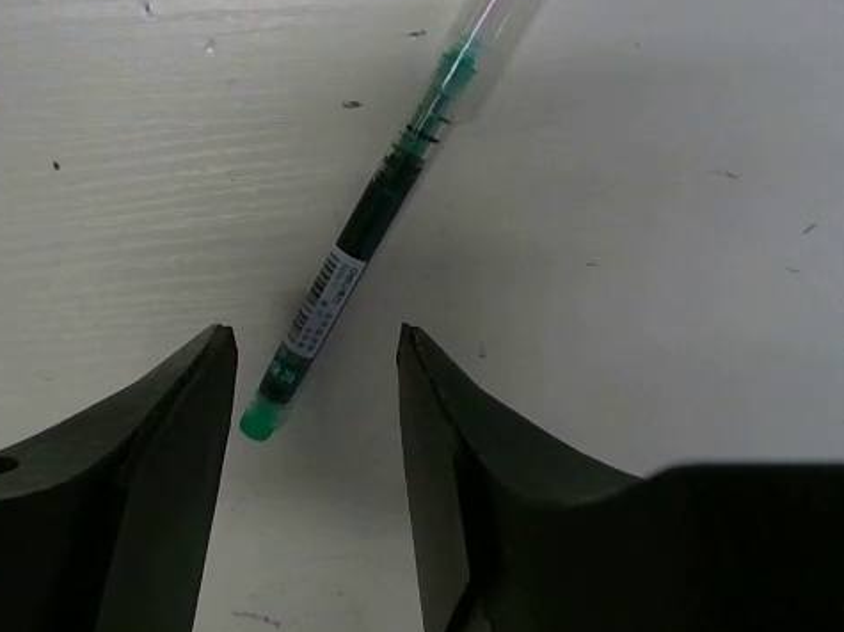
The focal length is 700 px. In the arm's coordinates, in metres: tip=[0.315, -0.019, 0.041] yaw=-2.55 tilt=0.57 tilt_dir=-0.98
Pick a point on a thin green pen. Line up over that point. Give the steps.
Thin green pen: at (390, 210)
Spot straight below the gripper: (321, 297)
Error right in the picture: about 0.017 m
Error up in the picture: about 0.022 m
Picture right, in the arm's axes = (cos(yaw), sin(yaw)) = (cos(-2.55), sin(-2.55)) = (-0.830, -0.558)
Picture up, in the arm's axes = (-sin(yaw), cos(yaw)) = (0.558, -0.830)
Move = error right * picture right + error up * picture up = 0.017 * (-0.830, -0.558) + 0.022 * (0.558, -0.830) = (-0.002, -0.028) m
Goal = tip + move = (0.315, -0.019) + (-0.002, -0.028) = (0.313, -0.047) m
Distance to move = sqrt((-0.002)^2 + (-0.028)^2) = 0.028 m
Already lined up (within 0.02 m)? 0.028 >= 0.02, so no
